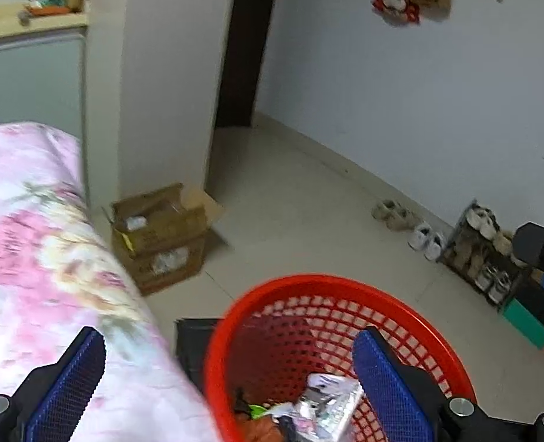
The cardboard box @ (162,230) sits 97.1 cm from the camera.
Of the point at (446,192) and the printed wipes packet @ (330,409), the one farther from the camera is the point at (446,192).
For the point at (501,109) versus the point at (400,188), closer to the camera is the point at (501,109).
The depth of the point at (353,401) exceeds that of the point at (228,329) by 7.4 cm.
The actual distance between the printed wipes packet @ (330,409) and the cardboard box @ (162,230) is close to 78.7 cm.
